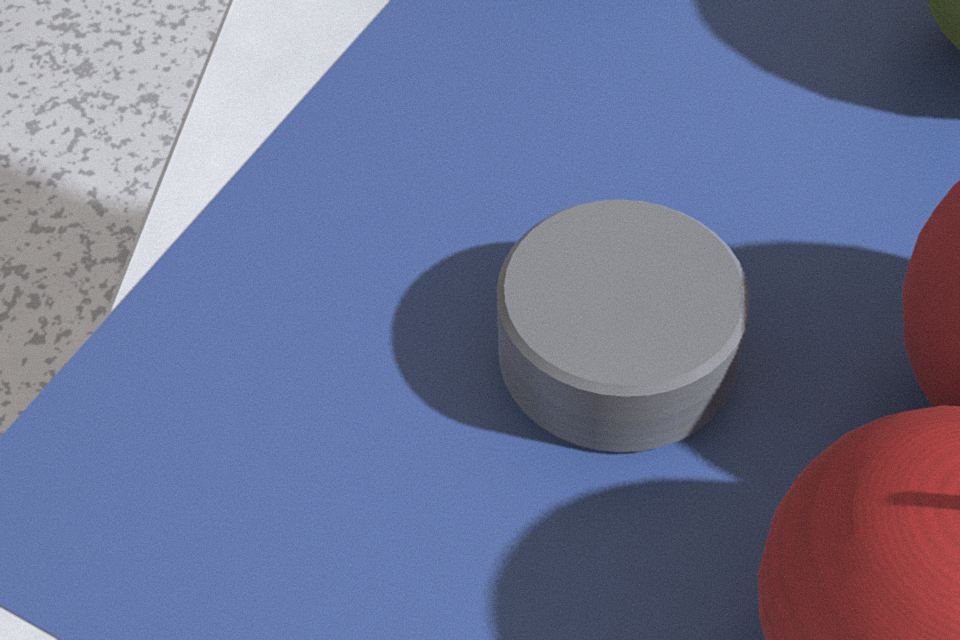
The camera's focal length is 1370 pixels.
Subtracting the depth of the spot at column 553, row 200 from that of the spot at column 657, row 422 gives -51 millimetres.
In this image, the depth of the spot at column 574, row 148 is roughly 322 millimetres.
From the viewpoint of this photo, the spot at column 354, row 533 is 261 millimetres away.
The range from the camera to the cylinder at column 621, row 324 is 261 millimetres.
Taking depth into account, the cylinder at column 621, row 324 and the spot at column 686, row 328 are 12 millimetres apart.
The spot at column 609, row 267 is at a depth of 270 millimetres.
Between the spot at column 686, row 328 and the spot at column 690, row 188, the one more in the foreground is the spot at column 686, row 328.
